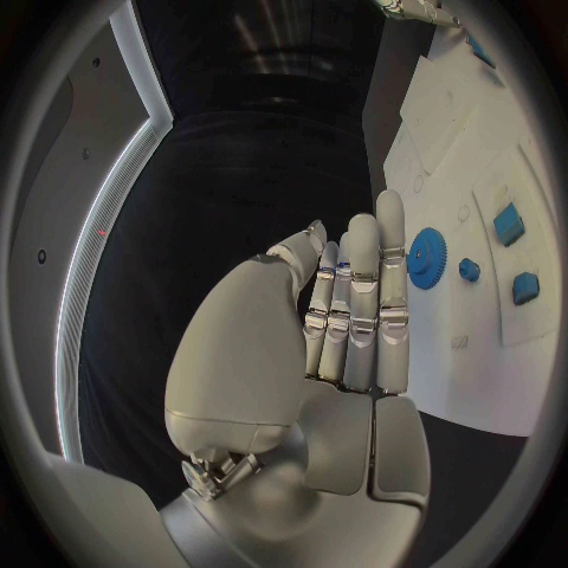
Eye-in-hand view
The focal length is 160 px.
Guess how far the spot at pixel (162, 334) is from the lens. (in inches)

23.2 inches

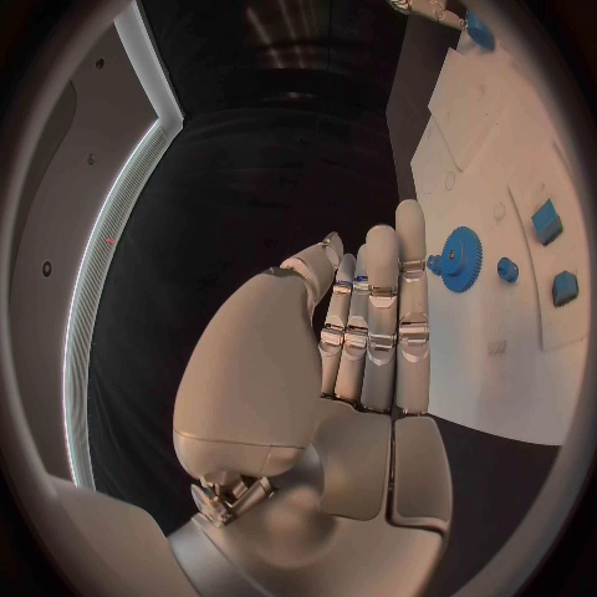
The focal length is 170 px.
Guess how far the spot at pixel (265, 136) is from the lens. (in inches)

32.5 inches

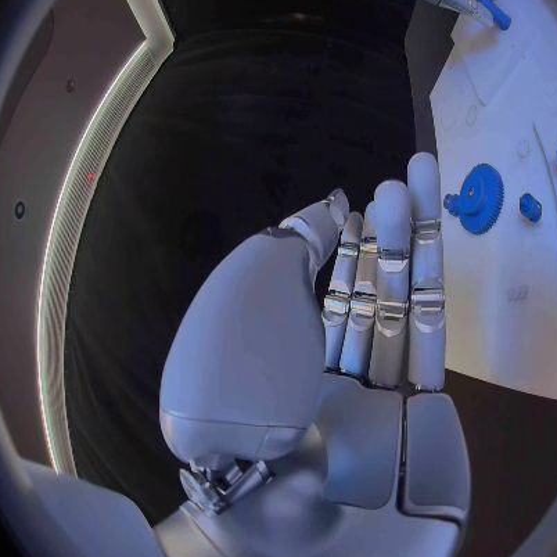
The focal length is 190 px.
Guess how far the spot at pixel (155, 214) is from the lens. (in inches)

28.6 inches

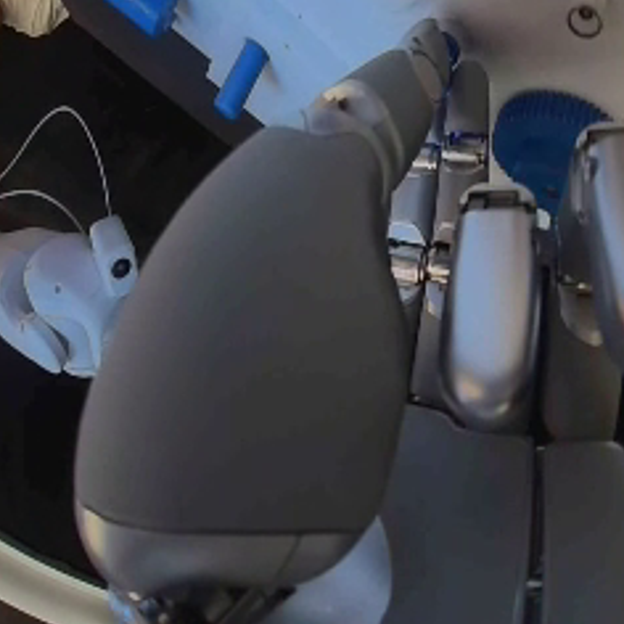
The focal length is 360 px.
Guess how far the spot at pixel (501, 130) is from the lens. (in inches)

5.0 inches

